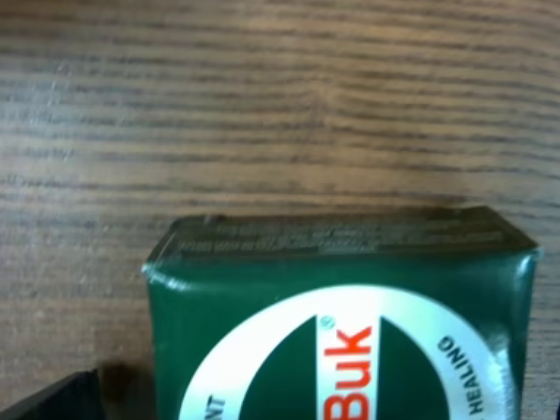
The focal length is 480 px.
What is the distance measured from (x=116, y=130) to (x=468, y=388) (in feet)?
0.271

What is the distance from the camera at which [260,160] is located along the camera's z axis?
99mm

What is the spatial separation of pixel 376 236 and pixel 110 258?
0.056 m

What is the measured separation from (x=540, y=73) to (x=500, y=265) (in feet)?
0.153

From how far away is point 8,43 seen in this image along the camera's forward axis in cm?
9.6

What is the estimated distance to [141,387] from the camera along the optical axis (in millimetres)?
108

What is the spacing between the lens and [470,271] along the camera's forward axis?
0.245 feet

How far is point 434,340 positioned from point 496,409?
0.062 feet

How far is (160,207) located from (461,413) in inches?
2.78

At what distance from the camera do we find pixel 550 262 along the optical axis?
10.2 cm

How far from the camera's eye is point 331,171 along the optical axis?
0.099 m

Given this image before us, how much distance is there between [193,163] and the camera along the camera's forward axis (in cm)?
10.0

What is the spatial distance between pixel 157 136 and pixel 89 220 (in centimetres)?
2.2

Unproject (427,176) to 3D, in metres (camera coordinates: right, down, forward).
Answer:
(0.032, -0.007, 0.099)

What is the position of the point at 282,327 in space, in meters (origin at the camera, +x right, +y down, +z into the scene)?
(0.001, 0.019, 0.076)

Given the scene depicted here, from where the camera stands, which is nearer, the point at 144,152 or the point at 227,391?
the point at 227,391

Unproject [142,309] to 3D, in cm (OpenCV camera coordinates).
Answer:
(-2.9, 2.2, 10.6)

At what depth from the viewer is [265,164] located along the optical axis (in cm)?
9.9

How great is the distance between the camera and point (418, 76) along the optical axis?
0.096m

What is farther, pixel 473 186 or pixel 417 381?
pixel 473 186
